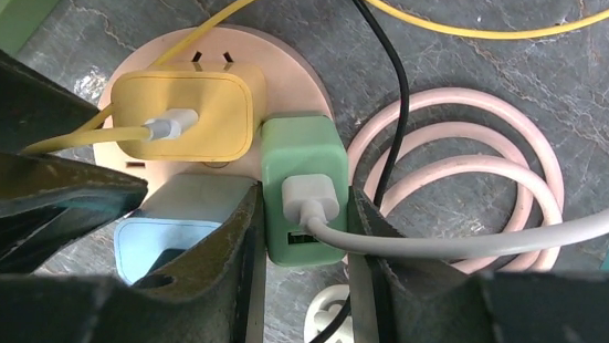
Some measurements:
Query: how far the green plug at (301, 163) from gripper fingers
Report lengths in cm. Answer in JSON.
Result: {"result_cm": 2.8}
